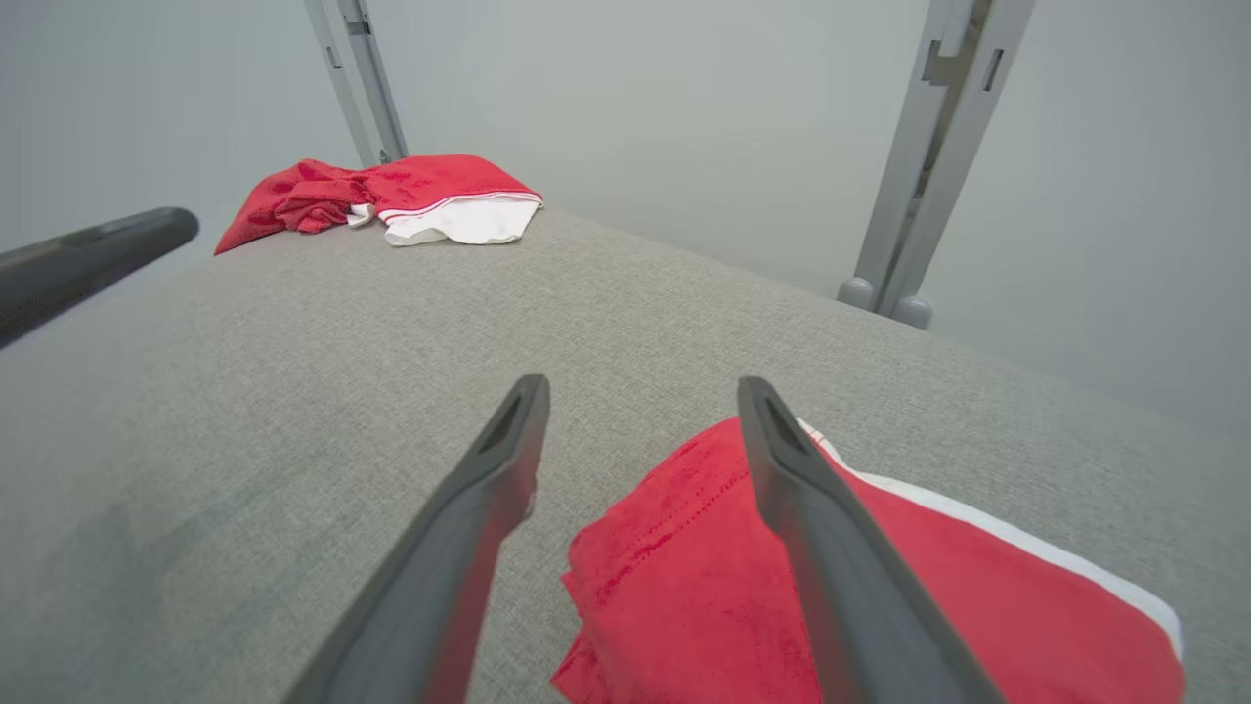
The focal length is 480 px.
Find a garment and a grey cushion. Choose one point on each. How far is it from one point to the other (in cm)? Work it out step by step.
Garment: pixel (450, 194), depth ≈ 50.0 cm
Grey cushion: pixel (249, 404), depth ≈ 27.9 cm
Difference across the image ≈ 19.8 cm
Depth difference = 50.0 − 27.9 = 22.1 cm
Distance = √(difference across the image² + depth difference²) = √(19.8² + 22.1²) = 29.7 cm
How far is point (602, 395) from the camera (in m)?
0.266
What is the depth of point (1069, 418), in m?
0.253
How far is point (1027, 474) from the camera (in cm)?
22.2
